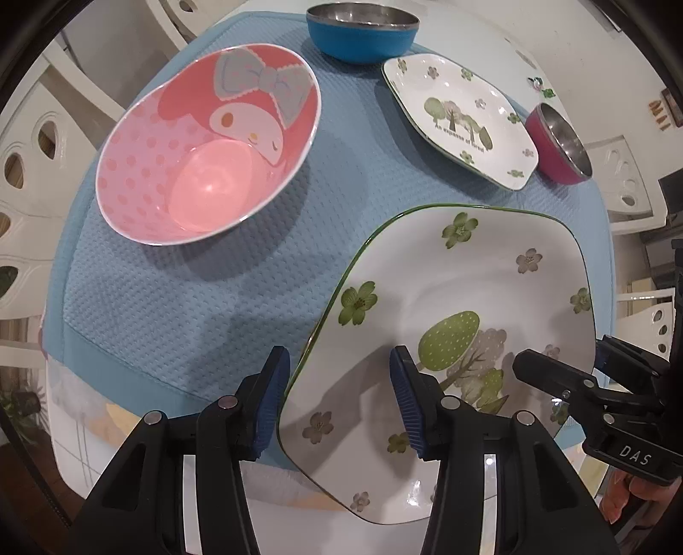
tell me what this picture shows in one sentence black grippers are at a large white plate with green flowers, with a smaller matching plate, a pink cartoon bowl and two steel-lined bowls or cups on a blue-covered table.
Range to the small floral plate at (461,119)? 9.3 inches
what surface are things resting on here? a table with a blue textured mat
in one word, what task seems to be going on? dish-handling
